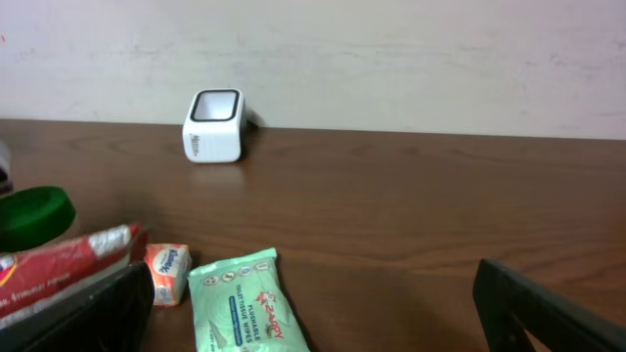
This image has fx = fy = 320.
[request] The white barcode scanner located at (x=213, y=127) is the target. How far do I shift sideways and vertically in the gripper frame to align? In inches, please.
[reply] 5.8 to the left / 2.5 down
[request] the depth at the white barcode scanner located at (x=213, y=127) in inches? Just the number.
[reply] 18.8
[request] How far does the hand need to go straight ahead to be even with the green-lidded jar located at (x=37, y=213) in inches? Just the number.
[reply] 6.2
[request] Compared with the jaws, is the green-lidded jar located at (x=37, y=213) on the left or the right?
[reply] left
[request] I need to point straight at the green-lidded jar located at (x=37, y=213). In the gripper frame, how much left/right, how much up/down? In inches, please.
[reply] 9.2 to the left / 2.8 down
